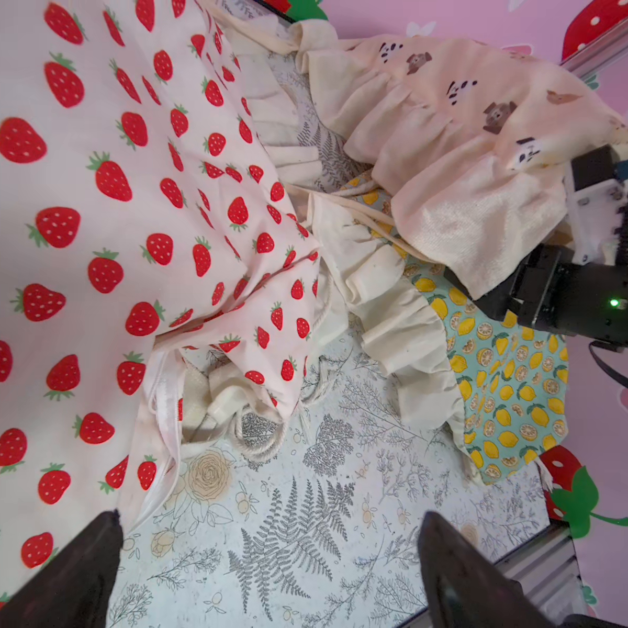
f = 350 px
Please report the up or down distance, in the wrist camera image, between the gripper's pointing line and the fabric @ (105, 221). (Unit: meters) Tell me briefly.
Estimate: 0.053 m up.
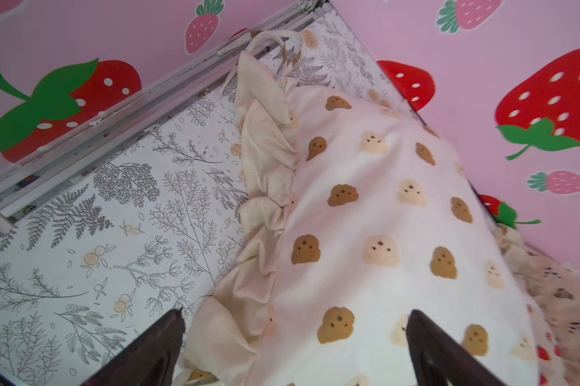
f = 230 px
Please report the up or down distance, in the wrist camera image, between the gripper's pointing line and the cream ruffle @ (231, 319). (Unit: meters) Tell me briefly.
Estimate: 0.153 m down.
